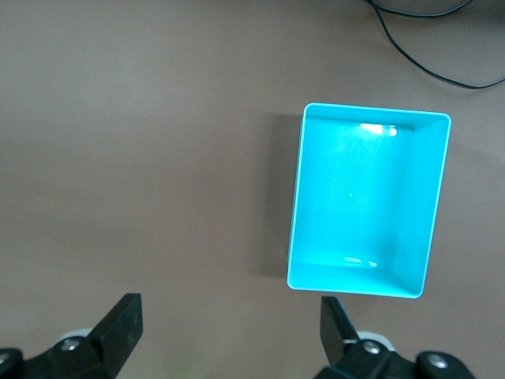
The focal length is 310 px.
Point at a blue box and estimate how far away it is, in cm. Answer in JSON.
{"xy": [371, 169], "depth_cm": 60.5}
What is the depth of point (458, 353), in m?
0.658
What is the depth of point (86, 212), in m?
0.631
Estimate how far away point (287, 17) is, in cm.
57.0
